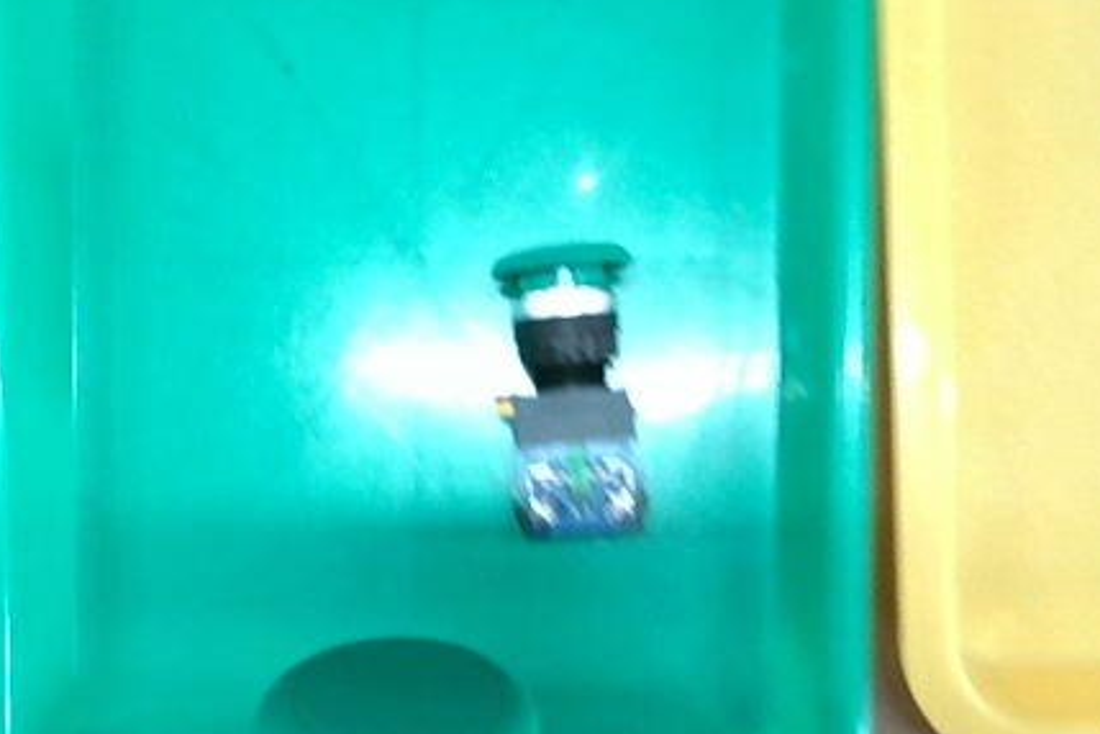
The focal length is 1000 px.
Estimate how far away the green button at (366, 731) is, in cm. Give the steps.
Real size ≈ 3.7 cm
Opposite edges: (255, 731), (537, 731)
Apparent size = 537 − 255 = 282 px
Depth = focal length × real size ÷ apparent size = 1000 × 3.7 ÷ 282 = 13.1 cm
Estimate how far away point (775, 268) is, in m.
0.29
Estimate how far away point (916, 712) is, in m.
0.29
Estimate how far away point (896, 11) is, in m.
0.26
